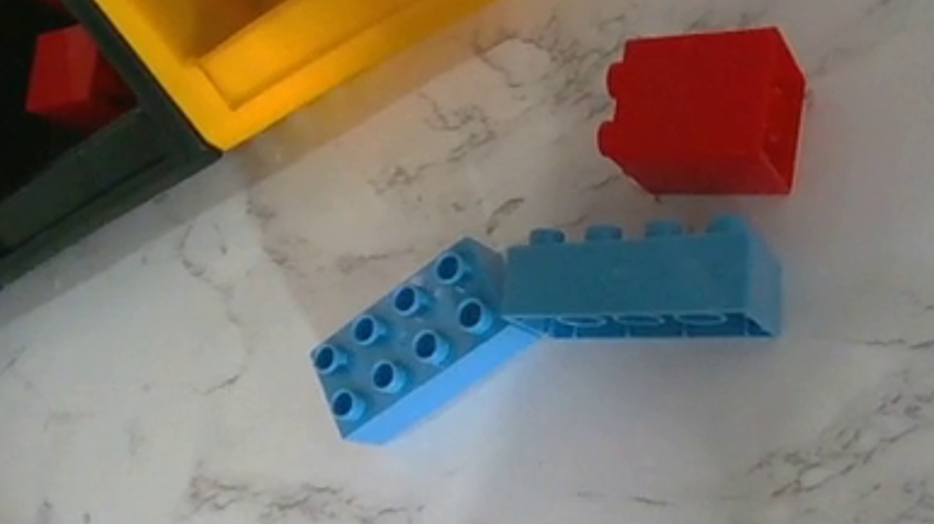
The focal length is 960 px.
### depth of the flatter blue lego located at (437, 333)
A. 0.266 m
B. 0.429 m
A

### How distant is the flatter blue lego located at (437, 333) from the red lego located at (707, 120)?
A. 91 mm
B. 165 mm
A

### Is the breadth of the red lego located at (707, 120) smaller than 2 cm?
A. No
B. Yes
A

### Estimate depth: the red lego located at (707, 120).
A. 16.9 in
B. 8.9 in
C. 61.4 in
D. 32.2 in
B

